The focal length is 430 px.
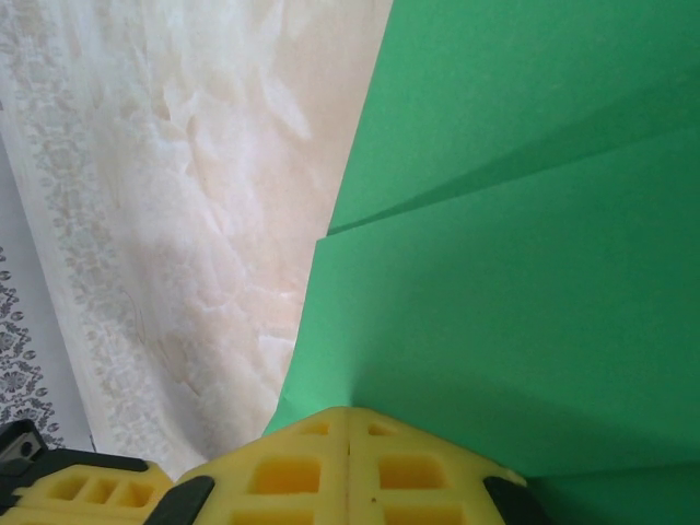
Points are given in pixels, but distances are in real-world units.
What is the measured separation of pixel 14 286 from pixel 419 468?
2.173ft

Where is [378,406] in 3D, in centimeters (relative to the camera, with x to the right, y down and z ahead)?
(0.6, 2.7, 8.5)

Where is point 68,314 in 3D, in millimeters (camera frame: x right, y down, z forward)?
(-296, 49, 446)

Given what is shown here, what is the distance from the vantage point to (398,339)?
7.6 centimetres

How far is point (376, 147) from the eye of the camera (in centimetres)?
6.9

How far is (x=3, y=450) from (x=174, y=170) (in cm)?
13.5

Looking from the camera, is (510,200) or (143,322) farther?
(143,322)

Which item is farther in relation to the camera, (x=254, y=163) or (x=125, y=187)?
(x=125, y=187)

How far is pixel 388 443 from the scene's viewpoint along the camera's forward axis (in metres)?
0.073

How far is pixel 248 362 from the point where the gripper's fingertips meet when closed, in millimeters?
49

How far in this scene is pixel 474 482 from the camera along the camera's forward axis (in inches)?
2.41

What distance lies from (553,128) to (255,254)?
7.9 cm

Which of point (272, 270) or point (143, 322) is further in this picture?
point (143, 322)

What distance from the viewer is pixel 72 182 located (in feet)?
0.861

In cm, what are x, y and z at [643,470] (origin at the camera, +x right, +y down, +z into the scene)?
(3.7, 2.6, 5.4)

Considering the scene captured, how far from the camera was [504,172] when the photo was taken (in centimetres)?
5.4

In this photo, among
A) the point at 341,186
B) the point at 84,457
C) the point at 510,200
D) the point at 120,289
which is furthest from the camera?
the point at 120,289

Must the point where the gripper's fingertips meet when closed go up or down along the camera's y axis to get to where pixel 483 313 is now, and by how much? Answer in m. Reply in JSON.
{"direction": "up", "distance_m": 0.029}

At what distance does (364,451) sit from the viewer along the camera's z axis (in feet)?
0.231

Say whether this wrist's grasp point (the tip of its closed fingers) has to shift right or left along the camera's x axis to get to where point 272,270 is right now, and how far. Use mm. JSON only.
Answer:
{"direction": "left", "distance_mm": 20}

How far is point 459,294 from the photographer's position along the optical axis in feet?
0.212

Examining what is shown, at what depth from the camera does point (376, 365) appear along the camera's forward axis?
0.270 ft

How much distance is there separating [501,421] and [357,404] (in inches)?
1.30

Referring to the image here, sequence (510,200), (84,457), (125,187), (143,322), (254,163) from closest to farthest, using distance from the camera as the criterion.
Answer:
(510,200), (254,163), (84,457), (125,187), (143,322)

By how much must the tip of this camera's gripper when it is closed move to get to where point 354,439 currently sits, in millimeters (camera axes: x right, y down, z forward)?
(0, -5, -18)

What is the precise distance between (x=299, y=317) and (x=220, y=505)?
49 mm

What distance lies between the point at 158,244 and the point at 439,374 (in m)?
0.134
